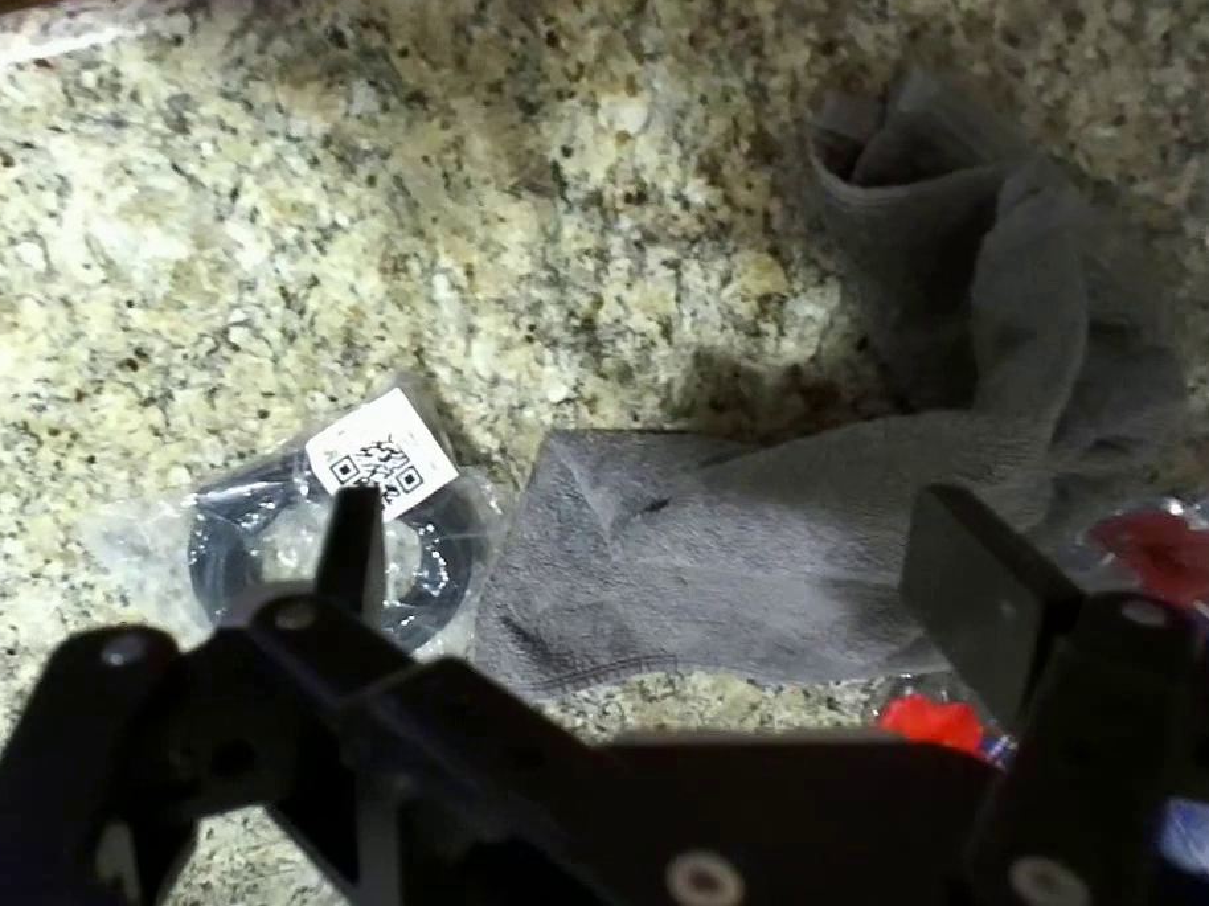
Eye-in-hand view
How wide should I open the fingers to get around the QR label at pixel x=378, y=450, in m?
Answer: Probably around 0.049 m.
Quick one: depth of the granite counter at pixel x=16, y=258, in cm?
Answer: 39.7 cm, roughly.
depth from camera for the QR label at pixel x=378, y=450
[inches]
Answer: I'd say 16.4 in.
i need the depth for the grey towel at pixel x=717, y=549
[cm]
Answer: It's roughly 38.3 cm from the lens.
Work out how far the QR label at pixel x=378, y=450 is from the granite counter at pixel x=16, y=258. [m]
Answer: I'd say 0.168 m.
